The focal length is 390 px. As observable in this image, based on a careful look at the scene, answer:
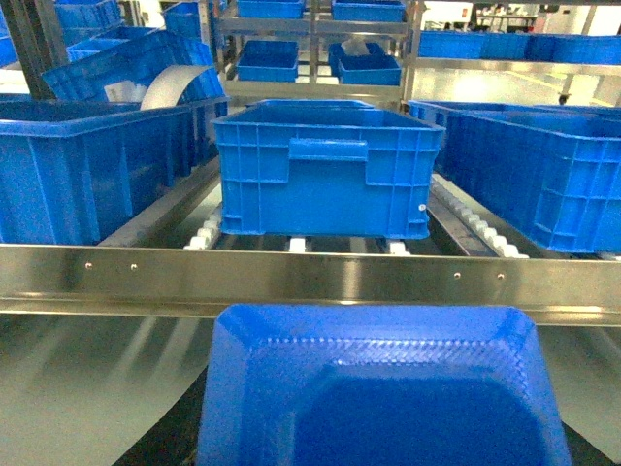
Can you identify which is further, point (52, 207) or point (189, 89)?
point (189, 89)

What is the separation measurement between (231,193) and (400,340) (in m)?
0.508

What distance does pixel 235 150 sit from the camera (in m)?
0.527

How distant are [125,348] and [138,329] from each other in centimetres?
6.0

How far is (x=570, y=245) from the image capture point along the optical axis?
1.816 ft

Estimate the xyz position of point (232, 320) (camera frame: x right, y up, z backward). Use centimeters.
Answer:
(-1.7, -1.5, -7.6)

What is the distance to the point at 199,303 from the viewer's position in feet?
1.686

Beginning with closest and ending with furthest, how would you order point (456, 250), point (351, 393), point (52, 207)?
point (351, 393) < point (52, 207) < point (456, 250)

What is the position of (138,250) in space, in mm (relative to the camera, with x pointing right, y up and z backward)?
(-222, -10, -480)

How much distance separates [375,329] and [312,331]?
12mm

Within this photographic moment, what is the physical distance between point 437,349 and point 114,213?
589mm

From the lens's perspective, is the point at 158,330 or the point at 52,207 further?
the point at 158,330

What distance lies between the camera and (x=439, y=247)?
60.1 cm

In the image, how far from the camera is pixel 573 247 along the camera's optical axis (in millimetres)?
552

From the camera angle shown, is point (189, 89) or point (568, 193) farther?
point (189, 89)

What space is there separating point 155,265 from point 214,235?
5.35 inches

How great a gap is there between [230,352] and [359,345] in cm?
2.4

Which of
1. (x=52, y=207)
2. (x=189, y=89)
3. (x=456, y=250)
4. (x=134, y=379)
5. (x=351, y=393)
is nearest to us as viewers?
(x=351, y=393)

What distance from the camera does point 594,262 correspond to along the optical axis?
49.7cm

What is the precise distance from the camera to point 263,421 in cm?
6.2

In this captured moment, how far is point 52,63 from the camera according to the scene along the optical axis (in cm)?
102.7

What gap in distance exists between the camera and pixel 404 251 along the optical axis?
0.571m

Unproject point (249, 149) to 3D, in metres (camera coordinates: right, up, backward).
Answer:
(-0.093, 0.124, -0.525)
